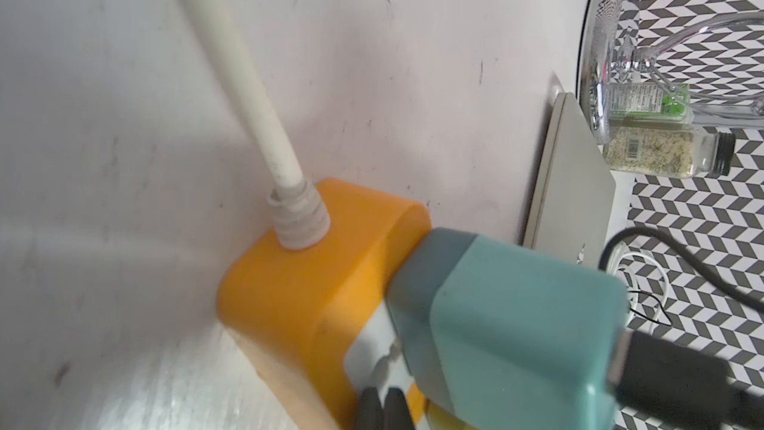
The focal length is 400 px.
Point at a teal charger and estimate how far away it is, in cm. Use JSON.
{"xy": [510, 321], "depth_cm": 8.5}
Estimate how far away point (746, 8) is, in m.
0.497
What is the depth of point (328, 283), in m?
0.088
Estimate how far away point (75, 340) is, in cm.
7.6
